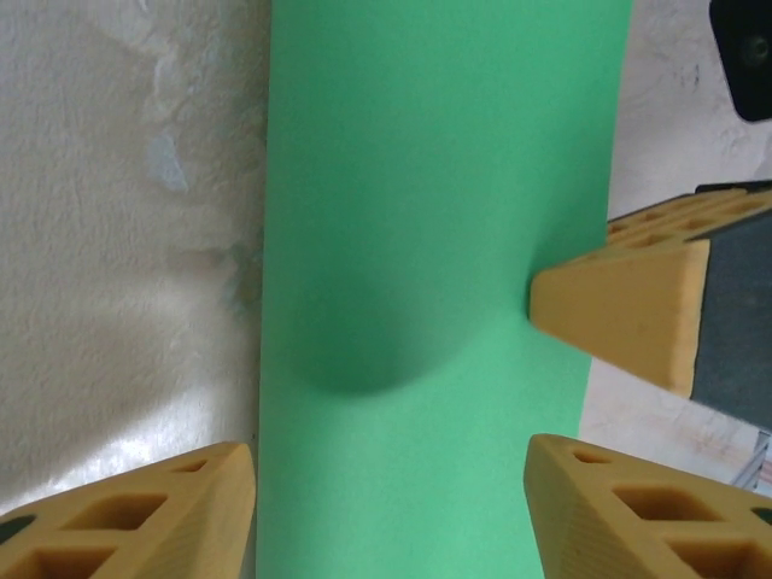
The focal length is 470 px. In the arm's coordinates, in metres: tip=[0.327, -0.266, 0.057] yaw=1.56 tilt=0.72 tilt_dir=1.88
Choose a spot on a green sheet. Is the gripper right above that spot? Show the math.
Green sheet: at (440, 132)
Where the gripper would land: (338, 423)
Offset right in the image ≈ 0.021 m
Offset up in the image ≈ 0.063 m
Image right, in the arm's axes = (cos(yaw), sin(yaw)) = (cos(1.56), sin(1.56)) = (0.011, 1.000)
Image up, in the arm's axes = (-sin(yaw), cos(yaw)) = (-1.000, 0.011)
Move = offset right · image right + offset up · image up = 0.021 · (0.011, 1.000) + 0.063 · (-1.000, 0.011) = (-0.063, 0.022) m
Goal = tip + move = (0.327, -0.266) + (-0.063, 0.022) = (0.264, -0.244) m
Distance to move = √((-0.063)² + 0.022²) = 0.067 m
Lined up (within 0.02 m)? 0.067 ≥ 0.02, so no
